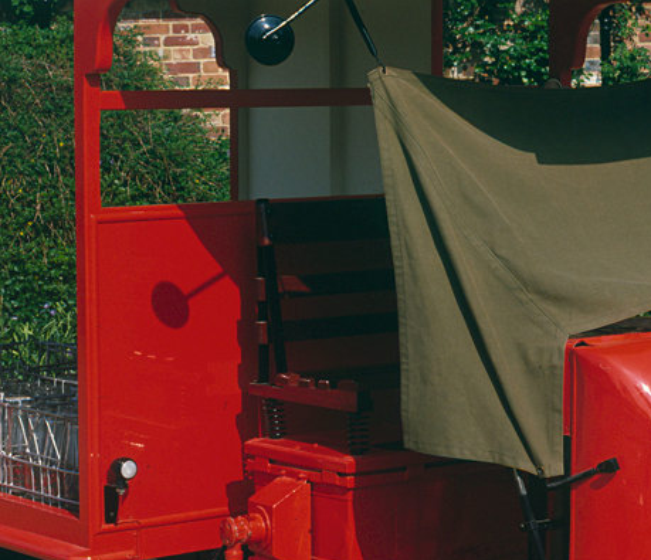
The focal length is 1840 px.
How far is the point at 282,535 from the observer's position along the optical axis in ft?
19.3

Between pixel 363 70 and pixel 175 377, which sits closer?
pixel 175 377

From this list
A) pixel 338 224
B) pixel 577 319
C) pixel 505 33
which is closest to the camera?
pixel 577 319

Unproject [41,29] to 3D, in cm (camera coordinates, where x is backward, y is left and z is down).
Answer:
(-1410, 218, -193)

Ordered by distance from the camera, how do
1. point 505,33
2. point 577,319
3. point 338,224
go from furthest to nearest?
point 505,33 > point 338,224 > point 577,319

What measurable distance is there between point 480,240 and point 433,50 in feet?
6.97

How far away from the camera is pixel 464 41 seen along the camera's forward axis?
14.8 m

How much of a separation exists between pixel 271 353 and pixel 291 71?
6.01 ft

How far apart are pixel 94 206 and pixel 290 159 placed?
195 cm

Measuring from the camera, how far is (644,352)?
17.7ft

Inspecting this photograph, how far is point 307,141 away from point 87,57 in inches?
78.1

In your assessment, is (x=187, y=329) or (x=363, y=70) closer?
(x=187, y=329)

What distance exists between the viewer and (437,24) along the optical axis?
7632mm

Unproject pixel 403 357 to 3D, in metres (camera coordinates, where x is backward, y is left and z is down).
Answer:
(-5.55, -0.23, 0.23)

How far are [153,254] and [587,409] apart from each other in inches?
63.3

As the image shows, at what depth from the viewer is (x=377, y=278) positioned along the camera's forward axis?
655 cm

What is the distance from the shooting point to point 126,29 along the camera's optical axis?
1482 centimetres

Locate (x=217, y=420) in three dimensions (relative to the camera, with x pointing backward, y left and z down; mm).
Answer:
(-6301, 370, 481)

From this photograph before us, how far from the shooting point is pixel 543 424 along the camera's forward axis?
17.7 feet

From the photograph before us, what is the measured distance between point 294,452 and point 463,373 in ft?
2.49

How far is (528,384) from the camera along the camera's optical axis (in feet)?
17.8

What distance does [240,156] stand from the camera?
7.95 meters

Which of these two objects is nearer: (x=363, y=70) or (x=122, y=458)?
(x=122, y=458)
